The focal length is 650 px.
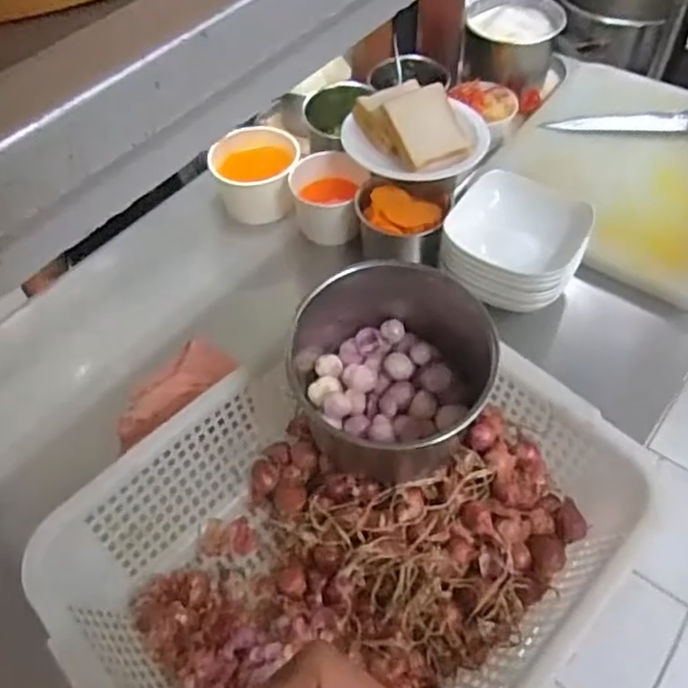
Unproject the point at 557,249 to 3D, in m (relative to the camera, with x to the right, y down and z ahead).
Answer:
(0.239, -0.106, 0.729)

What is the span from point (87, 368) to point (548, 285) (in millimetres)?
538

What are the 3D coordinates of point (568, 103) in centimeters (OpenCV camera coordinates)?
(35.5, -38.1, 102.3)

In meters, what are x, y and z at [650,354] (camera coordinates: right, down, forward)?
(0.371, 0.012, 0.799)

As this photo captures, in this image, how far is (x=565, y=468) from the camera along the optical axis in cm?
60.8

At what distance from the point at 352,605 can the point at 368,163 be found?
0.525 m

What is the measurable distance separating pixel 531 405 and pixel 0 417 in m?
0.562

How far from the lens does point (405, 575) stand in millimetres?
552

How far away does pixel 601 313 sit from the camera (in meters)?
0.789

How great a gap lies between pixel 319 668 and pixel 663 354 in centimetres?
67.1

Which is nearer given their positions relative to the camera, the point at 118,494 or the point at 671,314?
the point at 118,494

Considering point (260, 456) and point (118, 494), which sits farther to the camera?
point (260, 456)

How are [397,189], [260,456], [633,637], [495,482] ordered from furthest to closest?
[633,637] → [397,189] → [260,456] → [495,482]

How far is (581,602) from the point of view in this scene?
1.606ft

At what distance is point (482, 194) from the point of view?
0.768 metres

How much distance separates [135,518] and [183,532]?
2.34 inches

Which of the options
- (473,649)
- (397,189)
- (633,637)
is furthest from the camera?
(633,637)

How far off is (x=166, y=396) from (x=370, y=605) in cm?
29.0

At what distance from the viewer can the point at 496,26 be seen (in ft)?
3.247

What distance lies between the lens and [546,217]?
0.756 metres

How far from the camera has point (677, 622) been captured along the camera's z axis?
4.471ft

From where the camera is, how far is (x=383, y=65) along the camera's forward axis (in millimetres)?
956
